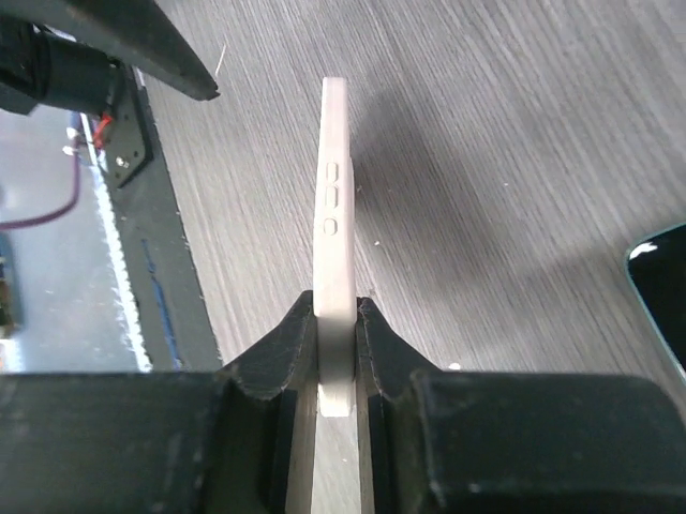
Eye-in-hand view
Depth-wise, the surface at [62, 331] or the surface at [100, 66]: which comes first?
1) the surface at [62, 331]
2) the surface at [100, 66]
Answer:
2
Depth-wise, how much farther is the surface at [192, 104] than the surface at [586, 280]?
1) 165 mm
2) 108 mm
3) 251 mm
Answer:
1
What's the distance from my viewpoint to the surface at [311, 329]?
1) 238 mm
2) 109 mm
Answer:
2
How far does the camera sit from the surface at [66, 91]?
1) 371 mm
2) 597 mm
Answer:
1
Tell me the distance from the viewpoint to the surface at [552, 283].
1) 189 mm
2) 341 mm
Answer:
1
